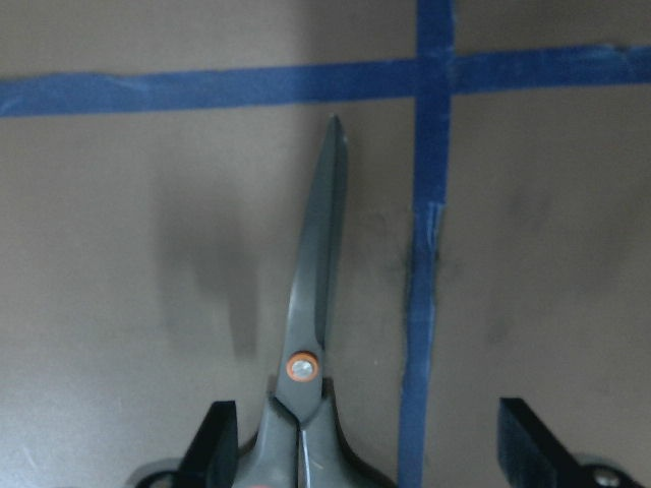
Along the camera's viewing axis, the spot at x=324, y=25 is 0.123 m out.
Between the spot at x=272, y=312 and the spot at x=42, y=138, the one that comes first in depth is the spot at x=42, y=138.
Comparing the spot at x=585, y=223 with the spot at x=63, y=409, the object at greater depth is the spot at x=63, y=409.
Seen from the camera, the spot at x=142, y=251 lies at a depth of 0.148 m.
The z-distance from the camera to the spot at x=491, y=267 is 0.154 m.
